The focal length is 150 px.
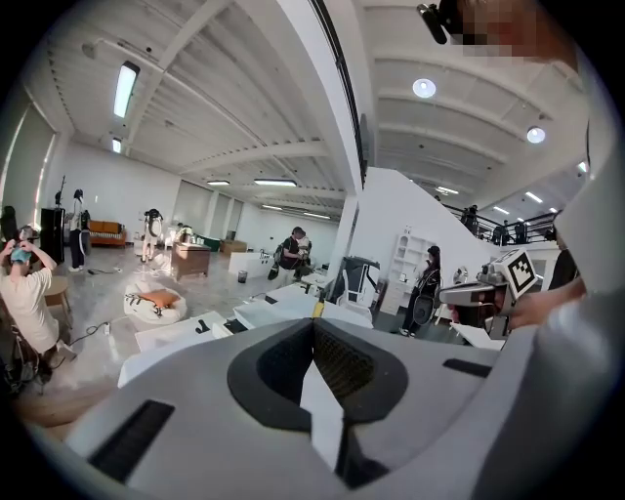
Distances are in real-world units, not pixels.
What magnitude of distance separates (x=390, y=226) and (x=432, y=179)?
230.37 inches

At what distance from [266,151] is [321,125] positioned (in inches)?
53.77

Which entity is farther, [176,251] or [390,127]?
[390,127]

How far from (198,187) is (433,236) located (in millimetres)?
7551

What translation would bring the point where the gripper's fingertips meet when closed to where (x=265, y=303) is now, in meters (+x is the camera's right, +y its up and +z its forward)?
(-0.211, -0.193, 0.496)

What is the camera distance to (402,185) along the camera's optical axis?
3.54m

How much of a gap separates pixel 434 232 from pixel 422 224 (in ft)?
1.27

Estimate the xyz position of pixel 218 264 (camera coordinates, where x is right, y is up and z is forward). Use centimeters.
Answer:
(-296.8, -54.3, 422.1)

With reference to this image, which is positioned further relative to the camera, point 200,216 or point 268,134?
point 200,216

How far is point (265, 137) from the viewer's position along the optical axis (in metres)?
1.98

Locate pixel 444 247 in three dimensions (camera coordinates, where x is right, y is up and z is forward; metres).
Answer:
(3.426, -0.011, 3.035)

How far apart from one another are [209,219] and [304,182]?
3.74 metres

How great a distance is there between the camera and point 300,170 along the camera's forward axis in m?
3.02

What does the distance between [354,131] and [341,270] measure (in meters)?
2.78

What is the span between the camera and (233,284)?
3.23m

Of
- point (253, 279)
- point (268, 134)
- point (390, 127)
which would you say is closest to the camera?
point (268, 134)

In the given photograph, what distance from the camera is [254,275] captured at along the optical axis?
413.4 centimetres

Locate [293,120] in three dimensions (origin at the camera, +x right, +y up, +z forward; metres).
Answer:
(-0.231, 1.618, 1.533)

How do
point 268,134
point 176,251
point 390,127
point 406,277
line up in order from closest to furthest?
point 268,134, point 176,251, point 406,277, point 390,127

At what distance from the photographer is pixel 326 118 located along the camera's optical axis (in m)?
1.14

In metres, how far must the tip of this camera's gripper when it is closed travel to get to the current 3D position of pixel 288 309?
0.85

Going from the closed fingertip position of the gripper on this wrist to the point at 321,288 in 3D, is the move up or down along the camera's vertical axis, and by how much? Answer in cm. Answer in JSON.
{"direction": "down", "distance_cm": 64.5}

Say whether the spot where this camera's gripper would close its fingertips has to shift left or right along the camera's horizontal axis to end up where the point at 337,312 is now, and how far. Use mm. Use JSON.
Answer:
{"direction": "right", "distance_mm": 180}

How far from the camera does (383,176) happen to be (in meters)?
3.75

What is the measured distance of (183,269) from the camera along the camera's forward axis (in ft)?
8.42

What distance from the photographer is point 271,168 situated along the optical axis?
10.433 feet

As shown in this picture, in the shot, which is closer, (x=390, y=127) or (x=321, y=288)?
(x=321, y=288)
